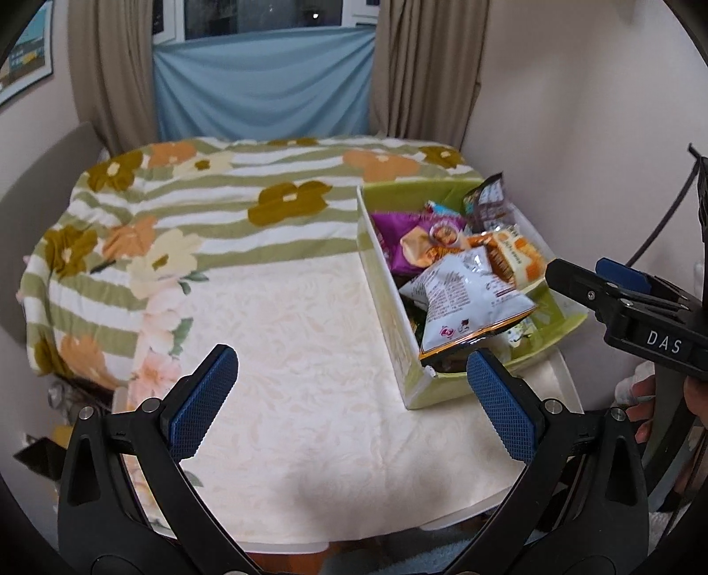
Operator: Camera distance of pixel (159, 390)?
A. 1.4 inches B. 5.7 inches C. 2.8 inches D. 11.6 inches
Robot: D
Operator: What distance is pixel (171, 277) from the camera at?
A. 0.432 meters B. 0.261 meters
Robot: A
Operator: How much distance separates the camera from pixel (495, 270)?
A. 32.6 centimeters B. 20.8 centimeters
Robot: A
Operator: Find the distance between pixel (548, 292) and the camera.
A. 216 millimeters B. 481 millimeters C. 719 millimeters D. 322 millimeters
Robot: D
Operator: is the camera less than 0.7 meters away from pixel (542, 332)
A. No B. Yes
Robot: B
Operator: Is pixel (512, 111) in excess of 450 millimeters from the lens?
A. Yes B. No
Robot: A
